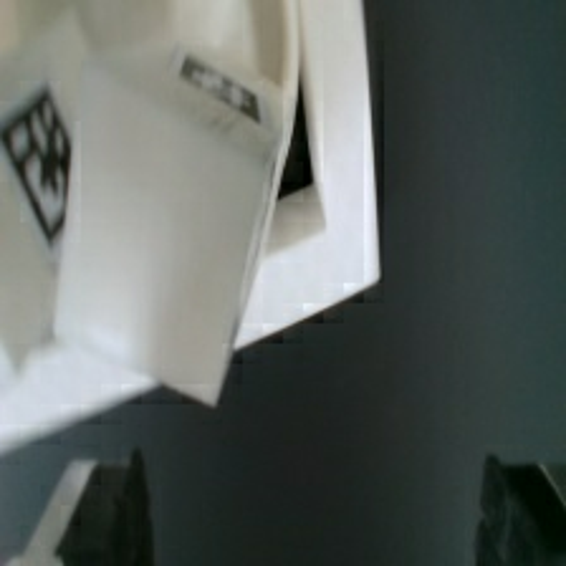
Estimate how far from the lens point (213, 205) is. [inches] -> ~3.2 inches
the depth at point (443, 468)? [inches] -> ~9.5 inches
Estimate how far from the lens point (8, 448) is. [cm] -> ~19.8 centimeters
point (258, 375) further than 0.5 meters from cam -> no
